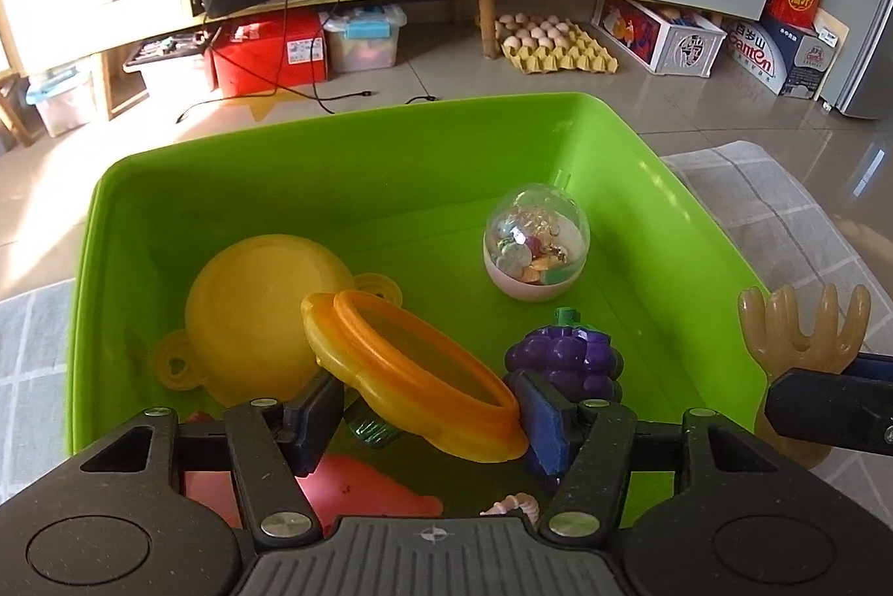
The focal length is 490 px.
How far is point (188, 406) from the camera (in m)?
0.177
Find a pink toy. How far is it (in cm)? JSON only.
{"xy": [356, 487], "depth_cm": 12.3}
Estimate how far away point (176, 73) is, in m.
0.842
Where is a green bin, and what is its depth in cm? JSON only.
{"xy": [367, 140], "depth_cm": 21.6}
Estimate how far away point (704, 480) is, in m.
0.065
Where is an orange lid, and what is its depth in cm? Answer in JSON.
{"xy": [435, 381], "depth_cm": 11.8}
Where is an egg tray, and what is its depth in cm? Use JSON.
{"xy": [555, 43], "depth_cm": 108.4}
